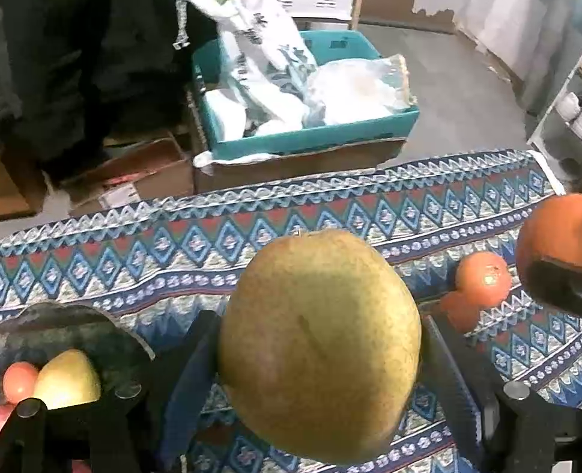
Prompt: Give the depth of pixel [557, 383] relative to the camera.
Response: 32.3 centimeters.

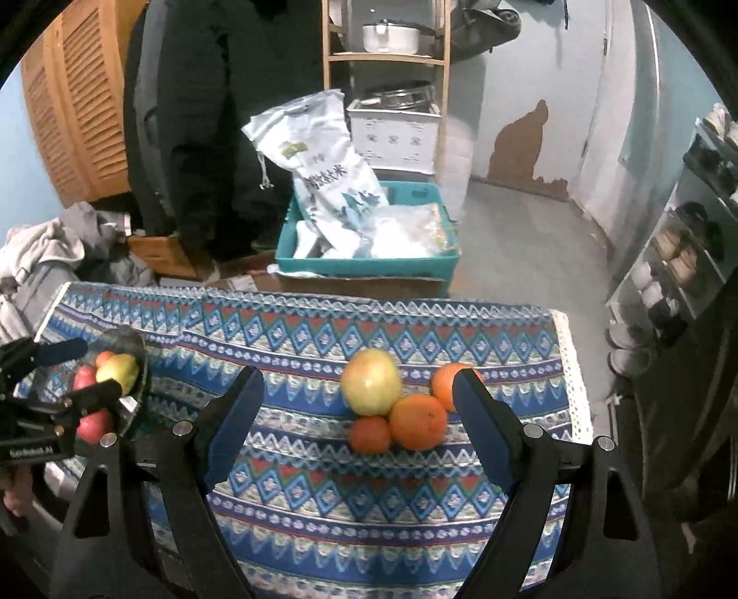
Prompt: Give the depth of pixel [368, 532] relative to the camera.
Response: 23.0 centimeters.

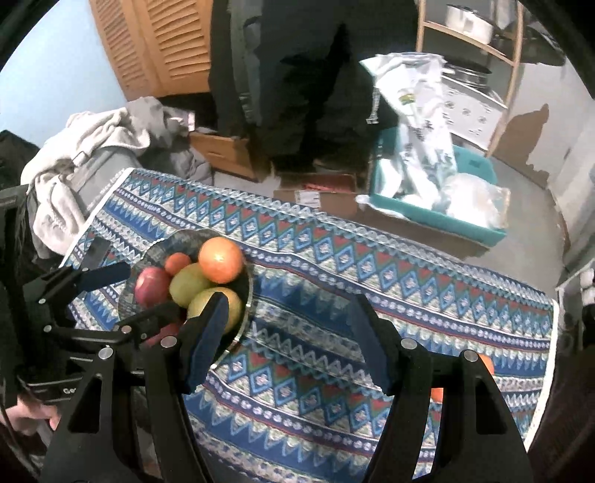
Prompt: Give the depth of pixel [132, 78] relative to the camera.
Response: 67.0 centimeters.

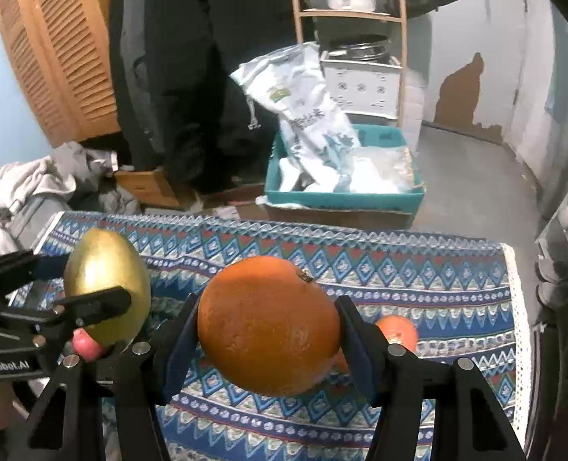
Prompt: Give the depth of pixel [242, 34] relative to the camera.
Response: 45.4 centimeters.

